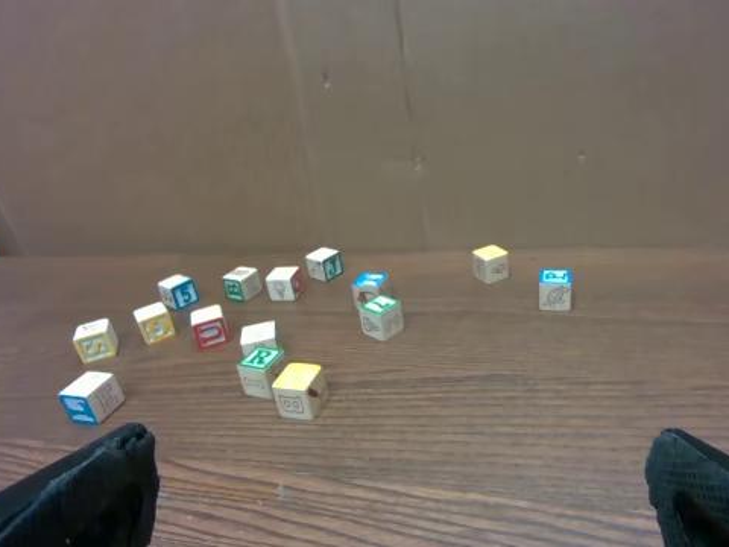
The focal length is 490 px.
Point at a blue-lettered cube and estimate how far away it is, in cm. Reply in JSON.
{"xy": [555, 278], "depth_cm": 47.6}
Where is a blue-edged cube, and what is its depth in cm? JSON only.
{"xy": [372, 283], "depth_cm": 51.2}
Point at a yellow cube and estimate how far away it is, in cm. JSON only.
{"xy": [152, 316], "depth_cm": 50.7}
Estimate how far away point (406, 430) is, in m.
0.358
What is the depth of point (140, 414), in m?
0.412
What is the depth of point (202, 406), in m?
0.413
